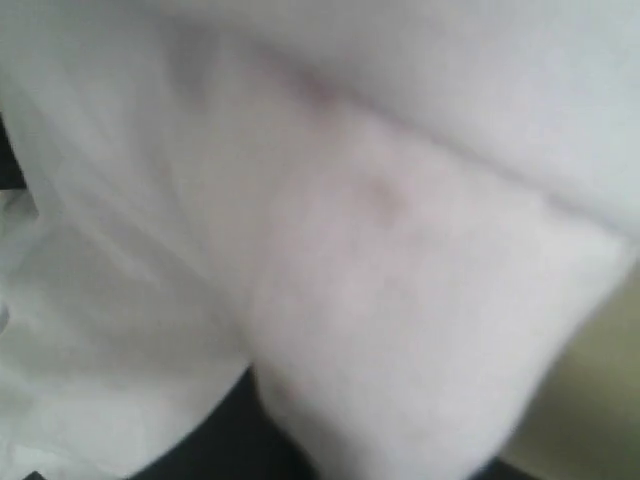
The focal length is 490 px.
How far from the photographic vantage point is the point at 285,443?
0.068 metres

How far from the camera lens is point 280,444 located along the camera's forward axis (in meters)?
0.068

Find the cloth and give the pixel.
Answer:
(380, 200)
